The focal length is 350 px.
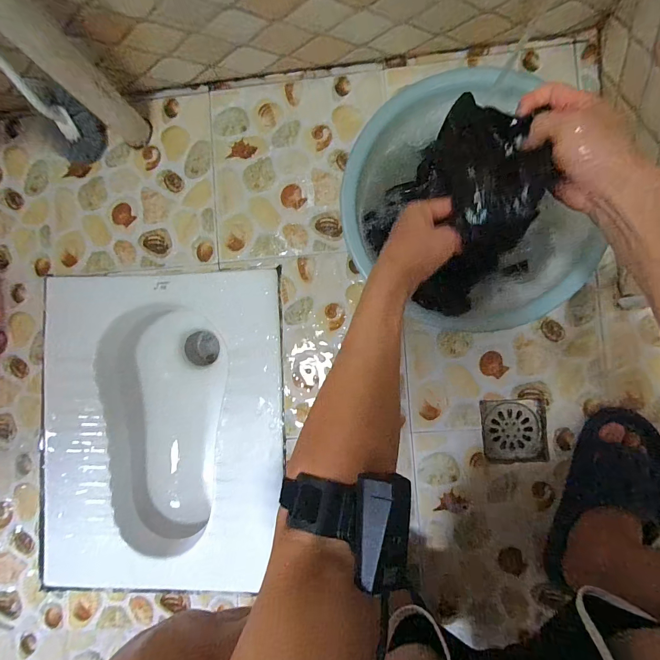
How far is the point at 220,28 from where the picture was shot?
49.4 centimetres

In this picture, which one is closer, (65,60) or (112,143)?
(65,60)

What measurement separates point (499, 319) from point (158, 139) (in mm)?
626

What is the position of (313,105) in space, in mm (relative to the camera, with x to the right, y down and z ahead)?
(-28, -381, 586)

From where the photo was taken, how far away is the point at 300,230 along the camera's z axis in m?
0.575

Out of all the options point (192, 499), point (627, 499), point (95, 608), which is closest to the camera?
point (627, 499)

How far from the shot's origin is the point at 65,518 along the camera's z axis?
0.593 meters

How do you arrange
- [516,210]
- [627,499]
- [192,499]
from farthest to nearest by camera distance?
[192,499] → [627,499] → [516,210]

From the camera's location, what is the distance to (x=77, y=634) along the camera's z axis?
0.582 m

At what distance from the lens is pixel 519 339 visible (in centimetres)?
53.8

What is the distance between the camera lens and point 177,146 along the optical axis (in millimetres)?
595

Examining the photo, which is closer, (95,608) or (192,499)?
(95,608)

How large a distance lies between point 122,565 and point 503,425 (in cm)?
68.1

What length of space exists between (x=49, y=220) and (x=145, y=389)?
1.139 ft

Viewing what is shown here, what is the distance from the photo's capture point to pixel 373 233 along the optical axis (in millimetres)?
483

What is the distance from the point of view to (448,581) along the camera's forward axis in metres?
0.532

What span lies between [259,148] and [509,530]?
736 millimetres

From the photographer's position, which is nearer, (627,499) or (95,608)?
(627,499)

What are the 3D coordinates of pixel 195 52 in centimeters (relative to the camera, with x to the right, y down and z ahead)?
(-20.8, -42.8, 53.2)

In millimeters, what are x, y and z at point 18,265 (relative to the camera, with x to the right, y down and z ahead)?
(-550, -115, 610)

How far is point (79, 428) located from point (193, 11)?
70.3 cm

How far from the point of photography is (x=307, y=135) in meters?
0.585

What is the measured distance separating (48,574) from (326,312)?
0.650 m
